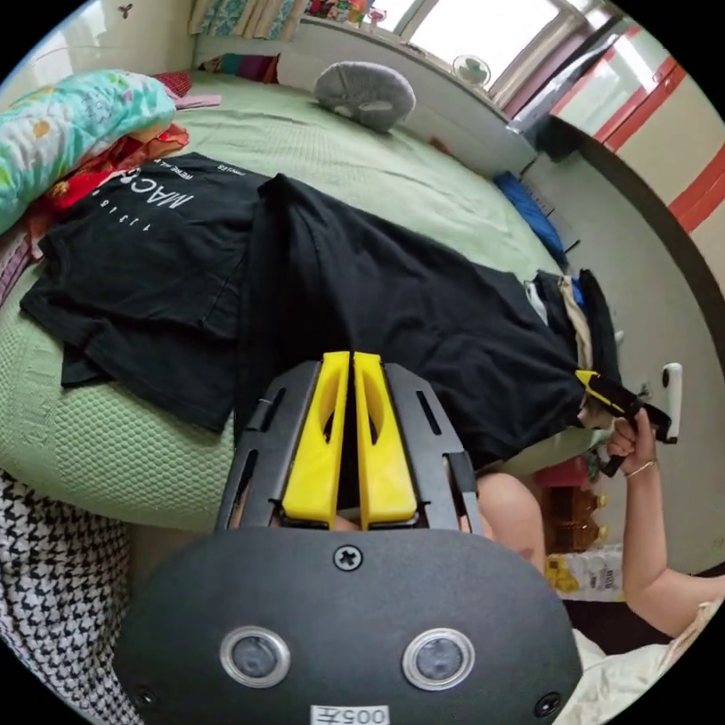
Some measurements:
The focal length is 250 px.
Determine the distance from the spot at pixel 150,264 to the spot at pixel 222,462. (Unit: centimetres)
Around 21.9 centimetres, point to point.
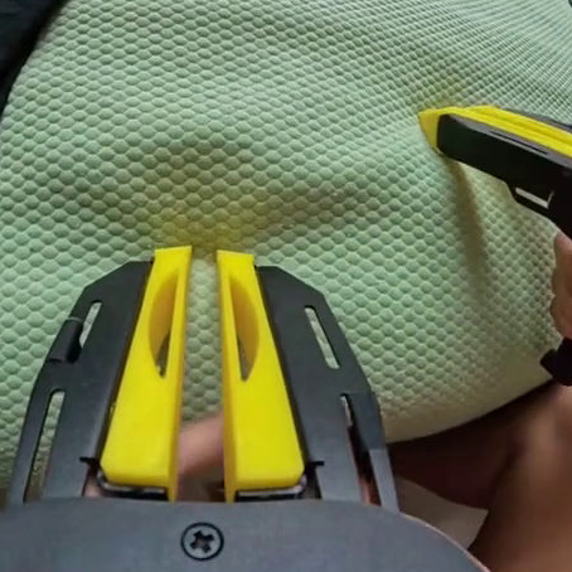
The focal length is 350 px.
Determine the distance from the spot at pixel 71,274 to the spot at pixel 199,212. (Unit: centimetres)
Around 6.5 centimetres, point to point.
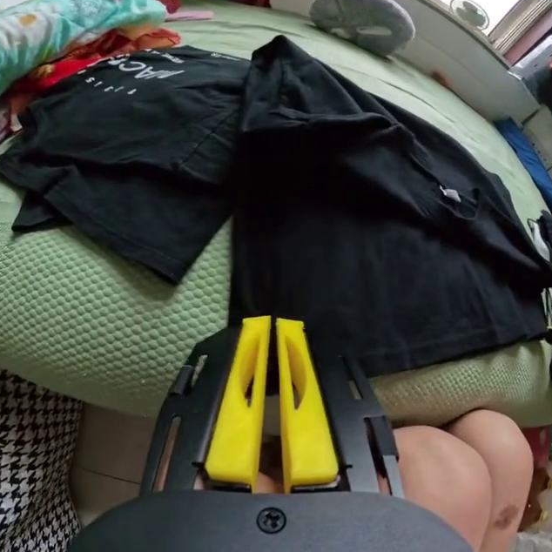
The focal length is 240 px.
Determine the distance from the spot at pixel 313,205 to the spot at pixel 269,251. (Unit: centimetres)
Around 6.0 centimetres, point to point.
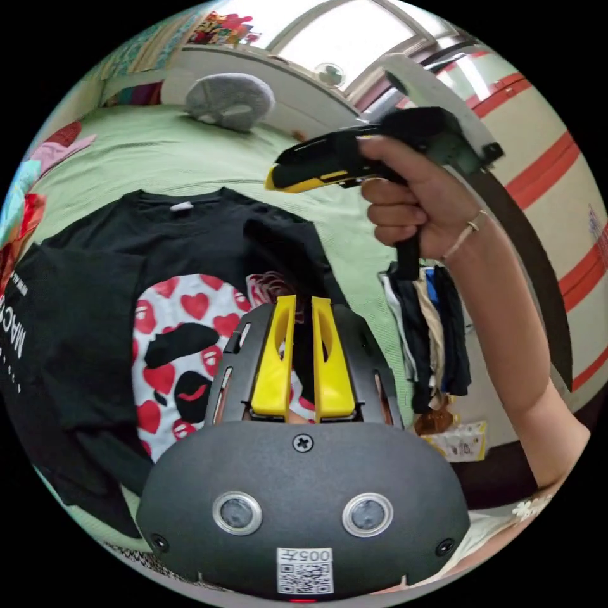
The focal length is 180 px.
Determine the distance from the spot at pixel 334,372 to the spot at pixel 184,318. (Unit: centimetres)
Around 20.0 centimetres, point to point.
